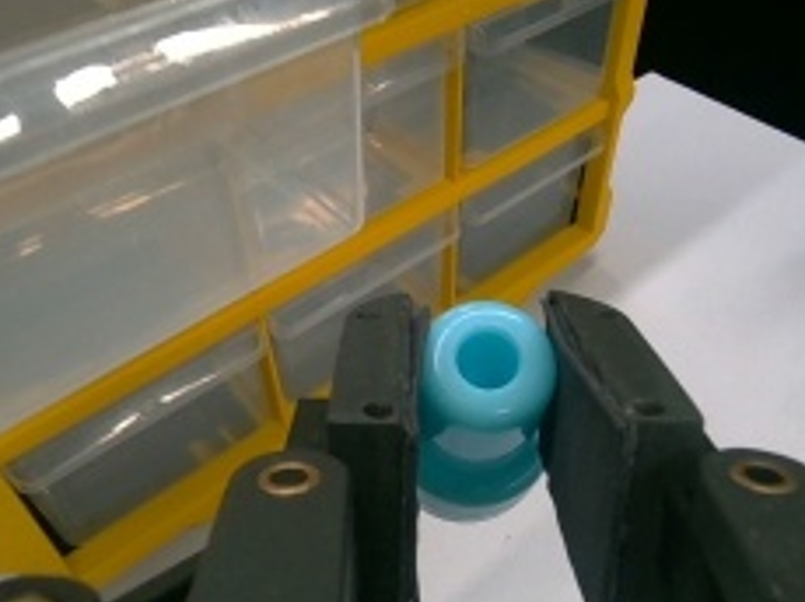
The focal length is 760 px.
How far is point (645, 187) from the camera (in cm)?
57.6
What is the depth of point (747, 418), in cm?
42.7
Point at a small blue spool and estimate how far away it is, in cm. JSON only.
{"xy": [488, 372], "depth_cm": 10.2}
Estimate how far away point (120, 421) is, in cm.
30.8
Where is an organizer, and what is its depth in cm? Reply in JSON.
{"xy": [68, 145], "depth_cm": 12.8}
